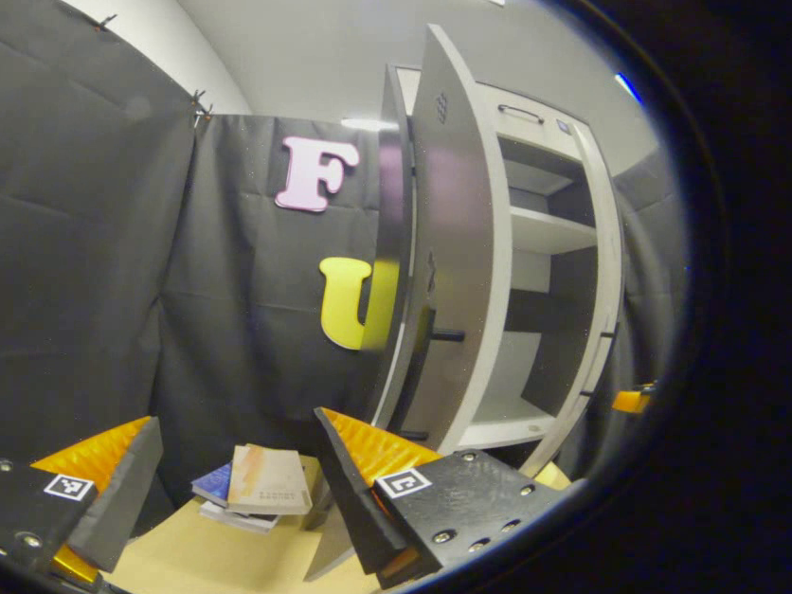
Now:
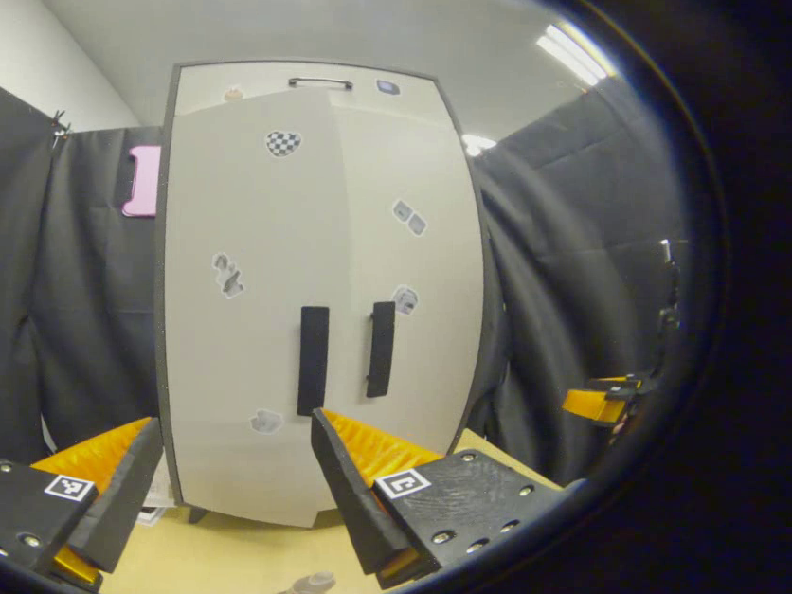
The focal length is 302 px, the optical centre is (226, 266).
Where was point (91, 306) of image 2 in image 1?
[232, 295]
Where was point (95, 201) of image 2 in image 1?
[245, 186]
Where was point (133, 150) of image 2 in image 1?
[286, 140]
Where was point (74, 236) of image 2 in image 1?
[221, 219]
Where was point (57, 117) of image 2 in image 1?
[197, 96]
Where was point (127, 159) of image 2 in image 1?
[280, 148]
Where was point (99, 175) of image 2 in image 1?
[248, 160]
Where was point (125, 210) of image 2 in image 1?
[278, 200]
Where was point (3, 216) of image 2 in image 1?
[145, 187]
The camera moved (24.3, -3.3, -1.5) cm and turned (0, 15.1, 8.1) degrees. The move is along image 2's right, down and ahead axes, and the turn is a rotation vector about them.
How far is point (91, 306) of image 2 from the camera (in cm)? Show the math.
Same point in image 1: (232, 295)
Lens distortion: too large to triangulate
Estimated depth ~ 94.6 cm
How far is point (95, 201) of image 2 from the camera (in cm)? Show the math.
Same point in image 1: (245, 186)
Lens distortion: too large to triangulate
Estimated depth ~ 103.2 cm
